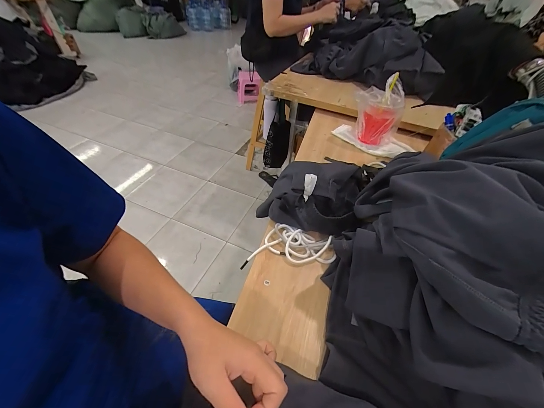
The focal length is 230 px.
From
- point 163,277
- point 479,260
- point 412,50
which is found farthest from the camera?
point 412,50

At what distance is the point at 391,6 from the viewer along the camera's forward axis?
206.6cm

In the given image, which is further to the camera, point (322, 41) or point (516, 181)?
point (322, 41)

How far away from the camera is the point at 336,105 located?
35.44 inches

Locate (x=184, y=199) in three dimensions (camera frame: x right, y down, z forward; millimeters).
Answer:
(-596, -31, 1586)

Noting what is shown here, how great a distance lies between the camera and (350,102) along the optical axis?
88.6cm

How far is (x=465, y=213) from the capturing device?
0.270 meters

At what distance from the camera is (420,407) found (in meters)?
0.316

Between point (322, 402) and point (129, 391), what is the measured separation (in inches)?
10.33

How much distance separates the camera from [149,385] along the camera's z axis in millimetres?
338

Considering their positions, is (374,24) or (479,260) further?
(374,24)

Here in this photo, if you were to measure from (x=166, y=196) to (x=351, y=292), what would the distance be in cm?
151.9

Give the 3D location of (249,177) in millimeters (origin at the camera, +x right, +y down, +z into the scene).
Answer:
(-177, -207, 1805)

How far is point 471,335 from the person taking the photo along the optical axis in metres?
0.247

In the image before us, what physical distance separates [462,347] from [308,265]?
256 millimetres

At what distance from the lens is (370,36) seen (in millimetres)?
1012

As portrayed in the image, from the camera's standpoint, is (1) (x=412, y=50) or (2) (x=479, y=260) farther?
(1) (x=412, y=50)

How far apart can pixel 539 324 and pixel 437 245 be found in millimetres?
102

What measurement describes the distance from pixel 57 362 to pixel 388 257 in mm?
411

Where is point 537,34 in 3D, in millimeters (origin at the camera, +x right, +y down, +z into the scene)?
(1636, -1046, 1442)

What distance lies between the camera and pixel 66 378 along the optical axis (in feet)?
0.850

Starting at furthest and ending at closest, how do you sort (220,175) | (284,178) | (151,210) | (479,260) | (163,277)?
(220,175) → (151,210) → (284,178) → (163,277) → (479,260)

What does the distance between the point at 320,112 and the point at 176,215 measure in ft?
3.559
